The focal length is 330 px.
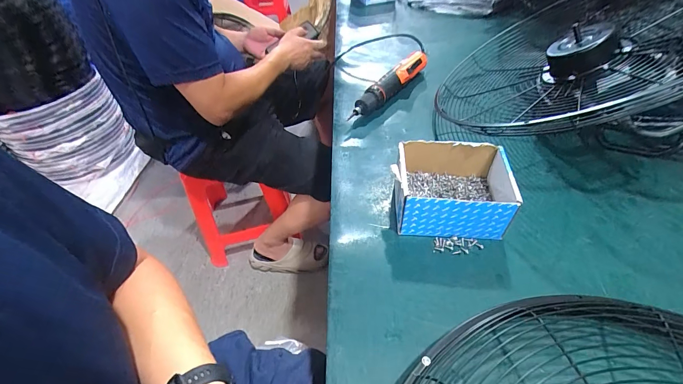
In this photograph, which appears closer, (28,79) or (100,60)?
(100,60)

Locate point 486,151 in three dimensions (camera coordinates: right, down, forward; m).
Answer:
(0.190, -0.053, 0.432)

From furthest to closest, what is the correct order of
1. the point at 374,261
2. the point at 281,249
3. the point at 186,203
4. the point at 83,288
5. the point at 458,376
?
the point at 186,203, the point at 281,249, the point at 374,261, the point at 458,376, the point at 83,288

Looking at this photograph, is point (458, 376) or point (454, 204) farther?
point (454, 204)

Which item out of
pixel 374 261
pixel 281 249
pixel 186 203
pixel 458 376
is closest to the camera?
pixel 458 376

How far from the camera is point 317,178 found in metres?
0.882

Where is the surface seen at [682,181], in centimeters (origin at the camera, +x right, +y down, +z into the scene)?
(46.9, -1.4, 45.4)

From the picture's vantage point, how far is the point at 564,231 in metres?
0.416

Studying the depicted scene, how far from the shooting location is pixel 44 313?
0.670ft

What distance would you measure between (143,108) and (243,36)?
1.282ft

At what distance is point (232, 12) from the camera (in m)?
1.531

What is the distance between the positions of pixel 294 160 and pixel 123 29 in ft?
1.461

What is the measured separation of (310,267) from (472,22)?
901 mm

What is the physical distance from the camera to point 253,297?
1.143 m

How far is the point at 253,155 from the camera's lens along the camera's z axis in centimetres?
85.4

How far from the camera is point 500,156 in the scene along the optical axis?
420 mm

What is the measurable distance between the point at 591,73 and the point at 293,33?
0.671 m

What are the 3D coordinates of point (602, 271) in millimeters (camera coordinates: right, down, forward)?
(296, 90, 373)

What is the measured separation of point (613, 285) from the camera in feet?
1.189

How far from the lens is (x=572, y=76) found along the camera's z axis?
47.6 centimetres

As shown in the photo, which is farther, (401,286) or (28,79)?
(28,79)

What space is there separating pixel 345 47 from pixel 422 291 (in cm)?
58.3

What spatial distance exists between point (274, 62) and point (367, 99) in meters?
0.359
